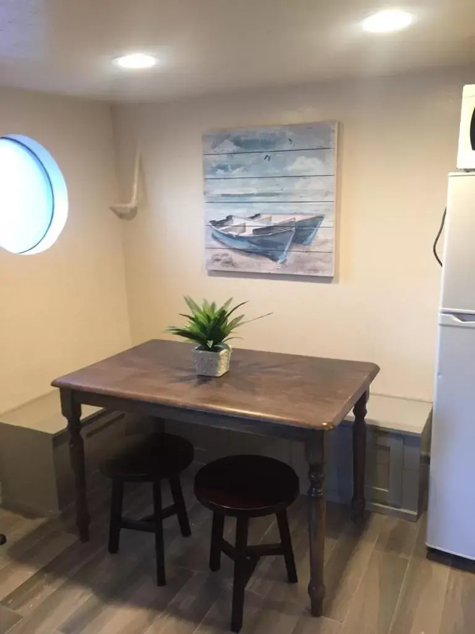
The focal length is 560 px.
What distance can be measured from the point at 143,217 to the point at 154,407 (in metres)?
1.65

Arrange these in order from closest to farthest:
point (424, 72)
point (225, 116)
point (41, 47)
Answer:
1. point (41, 47)
2. point (424, 72)
3. point (225, 116)

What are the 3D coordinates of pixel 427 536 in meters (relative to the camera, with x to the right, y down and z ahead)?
(0.82, 0.95, 2.42)

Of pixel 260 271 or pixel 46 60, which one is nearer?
pixel 46 60

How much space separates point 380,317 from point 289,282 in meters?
0.54

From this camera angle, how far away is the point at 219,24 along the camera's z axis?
1.76 m

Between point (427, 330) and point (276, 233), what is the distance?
0.95 meters

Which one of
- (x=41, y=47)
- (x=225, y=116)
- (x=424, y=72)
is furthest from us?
(x=225, y=116)

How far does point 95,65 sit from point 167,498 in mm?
2117

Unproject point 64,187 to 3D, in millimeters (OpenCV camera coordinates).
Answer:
(-977, -732, 3164)

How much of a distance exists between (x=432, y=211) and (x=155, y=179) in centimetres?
164

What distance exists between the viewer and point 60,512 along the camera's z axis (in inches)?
109

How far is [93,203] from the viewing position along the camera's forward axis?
11.1ft

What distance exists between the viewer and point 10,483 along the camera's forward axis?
113 inches

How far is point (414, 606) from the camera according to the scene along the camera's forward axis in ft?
7.10

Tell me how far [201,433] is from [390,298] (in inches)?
50.2

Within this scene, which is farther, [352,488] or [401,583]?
[352,488]

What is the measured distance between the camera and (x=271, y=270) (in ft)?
10.3

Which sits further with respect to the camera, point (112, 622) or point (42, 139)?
point (42, 139)

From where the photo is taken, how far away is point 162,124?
333 cm

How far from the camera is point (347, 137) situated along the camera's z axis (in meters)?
2.86

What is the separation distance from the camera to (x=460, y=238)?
2.10 m

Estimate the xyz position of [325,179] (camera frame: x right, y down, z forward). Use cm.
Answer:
(46, -71, 291)
